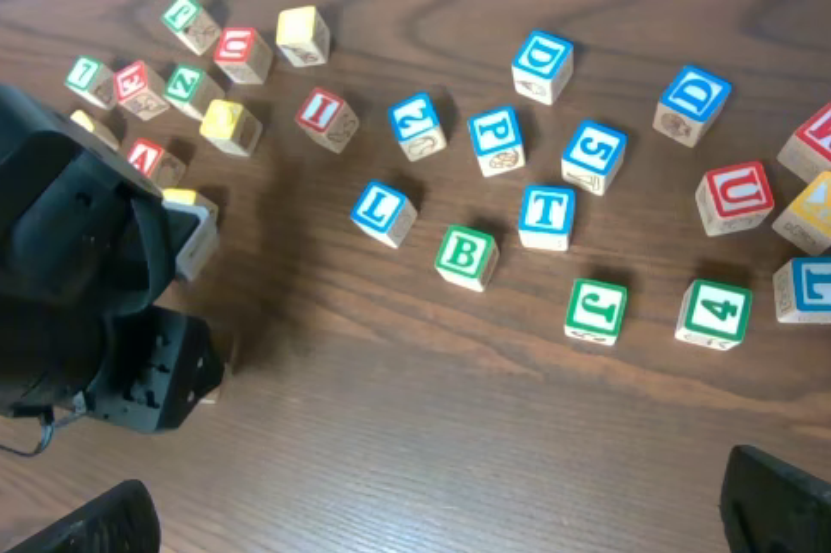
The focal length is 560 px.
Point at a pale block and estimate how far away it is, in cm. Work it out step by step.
Pixel: (309, 57)
Opposite edges: (277, 36), (328, 36)
Size in the image = 328 − 277 = 51 px
True size ≈ 3.9 cm
Depth = focal length × true size ÷ size in the image = 560 × 3.9 ÷ 51 = 42.8 cm
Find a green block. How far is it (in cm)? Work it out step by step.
Pixel: (600, 299)
Opposite edges: (590, 340), (602, 283)
Size in the image = √((602 − 590)² + (340 − 283)²) = 58 px
True size ≈ 3.4 cm
Depth = focal length × true size ÷ size in the image = 560 × 3.4 ÷ 58 = 32.8 cm
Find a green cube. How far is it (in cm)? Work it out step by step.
Pixel: (713, 316)
Opposite edges: (707, 345), (722, 283)
Size in the image = √((722 − 707)² + (345 − 283)²) = 64 px
True size ≈ 3.5 cm
Depth = focal length × true size ÷ size in the image = 560 × 3.5 ÷ 64 = 30.6 cm
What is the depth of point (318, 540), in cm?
36.0
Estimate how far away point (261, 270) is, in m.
0.417
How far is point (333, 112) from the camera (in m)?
0.395
